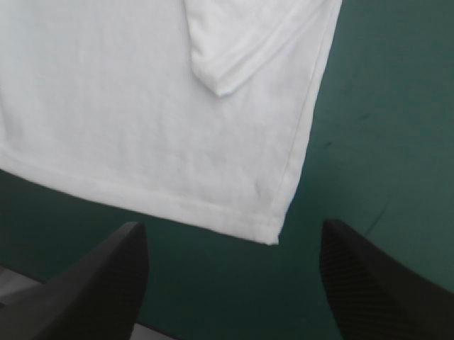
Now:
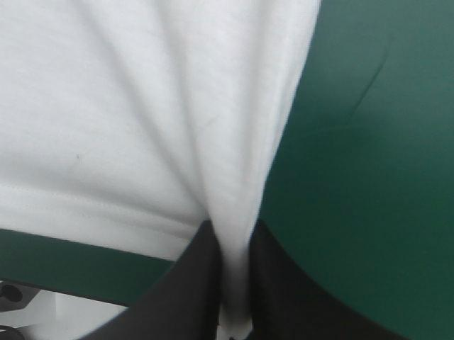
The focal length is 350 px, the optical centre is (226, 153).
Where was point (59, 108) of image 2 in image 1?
[206, 210]
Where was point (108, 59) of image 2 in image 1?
[240, 190]
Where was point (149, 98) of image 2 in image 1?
[258, 212]
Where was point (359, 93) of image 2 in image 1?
[370, 229]
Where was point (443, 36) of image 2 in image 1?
[413, 207]
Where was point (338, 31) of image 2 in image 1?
[360, 196]
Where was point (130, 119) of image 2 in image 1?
[243, 222]
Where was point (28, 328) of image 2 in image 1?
out of view
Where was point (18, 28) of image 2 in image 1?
[197, 168]
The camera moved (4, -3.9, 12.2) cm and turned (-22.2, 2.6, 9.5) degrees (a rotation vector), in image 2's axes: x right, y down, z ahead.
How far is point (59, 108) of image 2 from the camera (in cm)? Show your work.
Match in image 1: (206, 210)
Lens distortion: small
Corrected for the turn = (206, 210) rotated by (22.2, -2.6, -9.5) degrees = (188, 77)
Disparity in x = 188 - 59 = 129 px
Pixels from centre = 188 - 226 = -38 px
Depth = (focal length * move right - pixels from centre * move ahead) / disparity = (350 * 4 - (-38) * 12.2) / 129 = (1400 - (-463.6)) / 129 = 1863.6 / 129 = 14.4 cm
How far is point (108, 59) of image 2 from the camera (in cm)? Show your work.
Match in image 1: (240, 190)
Lens distortion: small
Corrected for the turn = (240, 190) rotated by (22.2, -2.6, -9.5) degrees = (219, 51)
Disparity in x = 219 - 108 = 111 px
Pixels from centre = 219 - 226 = -7 px
Depth = (focal length * move right - pixels from centre * move ahead) / disparity = (350 * 4 - (-7) * 12.2) / 111 = (1400 - (-85.4)) / 111 = 1485.4 / 111 = 13.4 cm
